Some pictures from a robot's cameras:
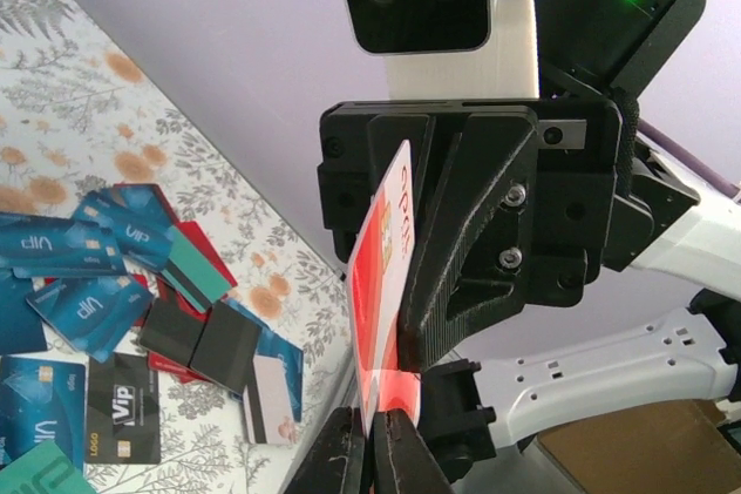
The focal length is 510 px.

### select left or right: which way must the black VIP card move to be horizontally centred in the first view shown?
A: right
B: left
A

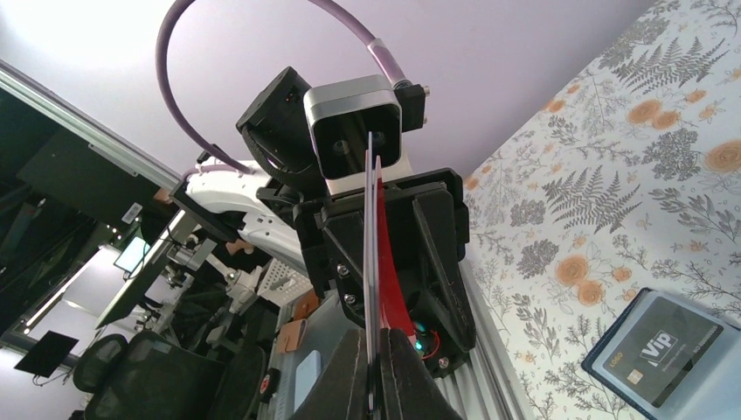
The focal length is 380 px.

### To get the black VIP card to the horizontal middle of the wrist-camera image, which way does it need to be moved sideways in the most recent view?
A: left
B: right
A

